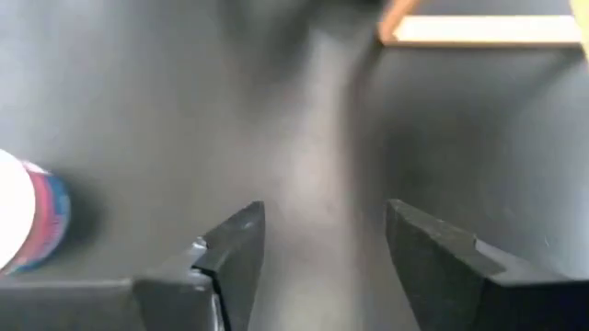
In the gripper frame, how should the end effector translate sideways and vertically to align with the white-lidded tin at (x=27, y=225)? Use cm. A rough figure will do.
Move 16 centimeters to the left and 4 centimeters down.
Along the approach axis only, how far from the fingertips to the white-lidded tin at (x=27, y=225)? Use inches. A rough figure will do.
Around 2 inches to go.
